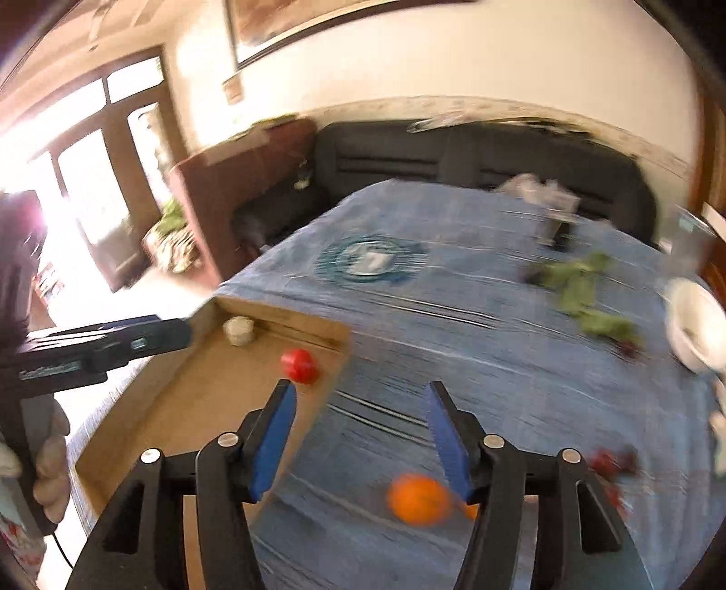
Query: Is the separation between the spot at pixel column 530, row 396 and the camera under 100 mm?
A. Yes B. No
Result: B
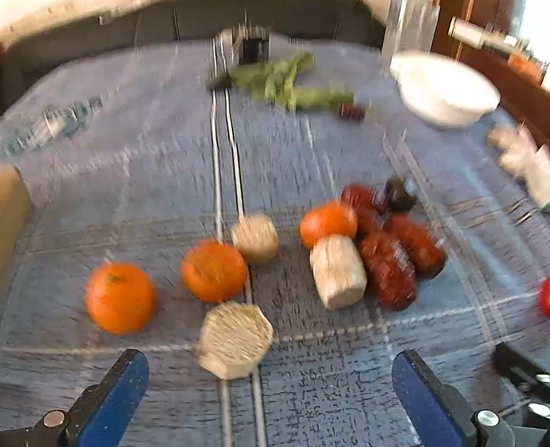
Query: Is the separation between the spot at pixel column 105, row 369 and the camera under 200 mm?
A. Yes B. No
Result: A
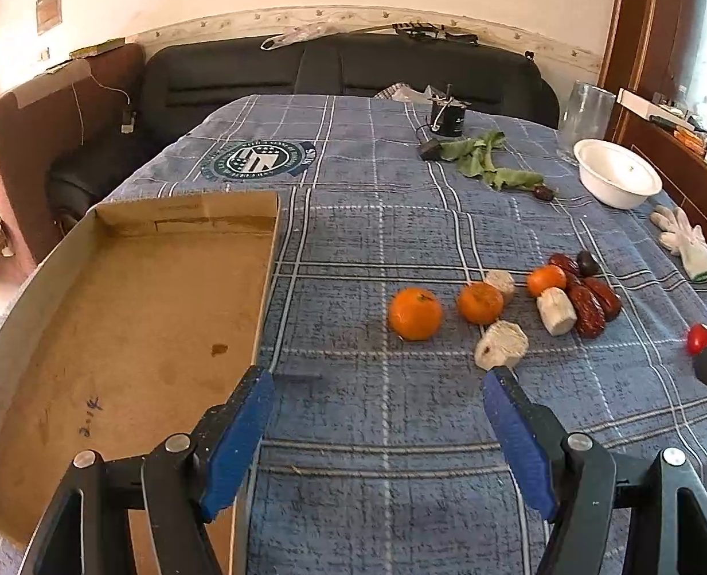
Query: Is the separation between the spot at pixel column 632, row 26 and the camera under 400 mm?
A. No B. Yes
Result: A
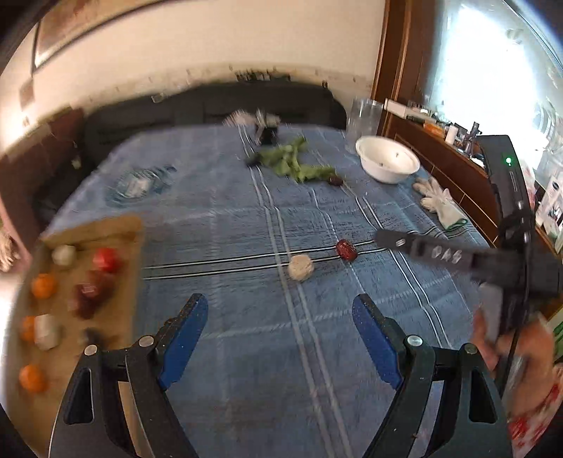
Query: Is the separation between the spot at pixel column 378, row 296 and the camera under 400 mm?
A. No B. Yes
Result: B
